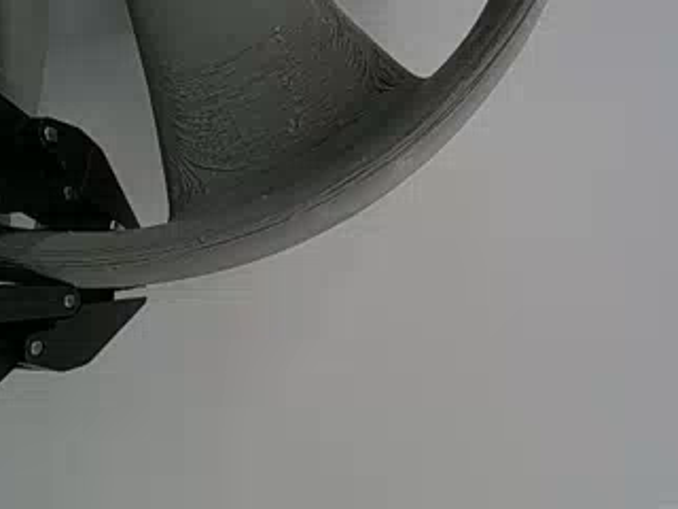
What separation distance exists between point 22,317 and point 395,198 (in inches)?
6.56

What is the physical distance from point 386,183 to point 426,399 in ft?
0.48

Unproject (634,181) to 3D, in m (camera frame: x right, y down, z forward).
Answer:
(0.151, -0.037, 0.234)

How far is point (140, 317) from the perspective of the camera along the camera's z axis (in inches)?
8.56

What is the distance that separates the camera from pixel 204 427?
0.22 m

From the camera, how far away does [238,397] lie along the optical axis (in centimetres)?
22.1

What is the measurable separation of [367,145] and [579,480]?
0.22m

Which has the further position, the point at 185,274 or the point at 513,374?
the point at 513,374

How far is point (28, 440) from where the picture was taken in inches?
8.43

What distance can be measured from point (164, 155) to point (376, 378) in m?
0.15

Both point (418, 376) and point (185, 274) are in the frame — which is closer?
point (185, 274)

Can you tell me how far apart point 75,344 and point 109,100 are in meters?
0.15

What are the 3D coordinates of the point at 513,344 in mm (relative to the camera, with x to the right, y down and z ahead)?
(88, 45, 230)

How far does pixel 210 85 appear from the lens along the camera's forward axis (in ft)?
0.43

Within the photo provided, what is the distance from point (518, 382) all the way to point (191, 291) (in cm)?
16.8

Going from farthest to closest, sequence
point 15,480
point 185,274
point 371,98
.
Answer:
point 15,480 → point 371,98 → point 185,274

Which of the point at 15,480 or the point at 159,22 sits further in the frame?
the point at 15,480

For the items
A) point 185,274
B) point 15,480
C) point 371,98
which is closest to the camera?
point 185,274

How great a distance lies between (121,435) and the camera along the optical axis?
0.713 feet

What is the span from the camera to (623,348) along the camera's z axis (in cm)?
23.4

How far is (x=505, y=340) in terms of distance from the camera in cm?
23.0

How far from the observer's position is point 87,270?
107mm

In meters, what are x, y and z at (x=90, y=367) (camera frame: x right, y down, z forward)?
(-0.120, 0.055, 0.216)
